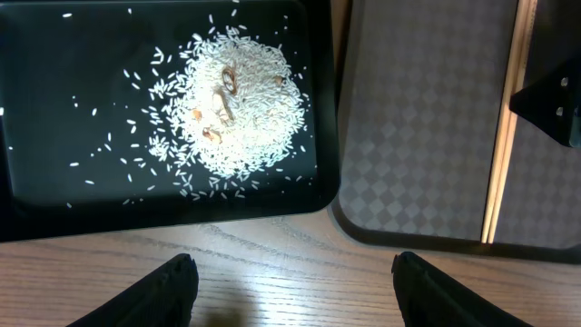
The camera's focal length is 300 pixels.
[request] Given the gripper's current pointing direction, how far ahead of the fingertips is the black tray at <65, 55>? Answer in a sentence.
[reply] The forward offset of the black tray at <65, 55> from the gripper's fingertips along the tool axis is 17.9 centimetres.
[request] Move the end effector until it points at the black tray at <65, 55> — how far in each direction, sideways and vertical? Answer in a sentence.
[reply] Relative to where the gripper currently aims, the black tray at <65, 55> lies 18.3 centimetres left and 4.7 centimetres up.
